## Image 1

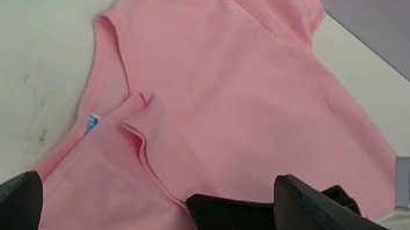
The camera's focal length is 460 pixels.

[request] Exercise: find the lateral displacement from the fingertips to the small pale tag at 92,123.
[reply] 5.8 centimetres to the left, more or less.
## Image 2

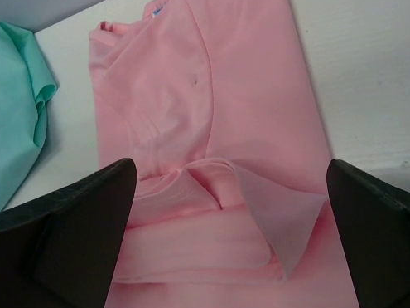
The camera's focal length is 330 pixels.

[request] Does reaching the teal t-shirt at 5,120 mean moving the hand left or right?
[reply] The answer is left.
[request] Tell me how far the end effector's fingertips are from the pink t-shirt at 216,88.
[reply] The fingertips are 13.5 centimetres from the pink t-shirt at 216,88.
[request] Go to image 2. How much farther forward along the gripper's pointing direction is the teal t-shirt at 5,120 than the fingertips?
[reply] I'd say 17.3 centimetres.
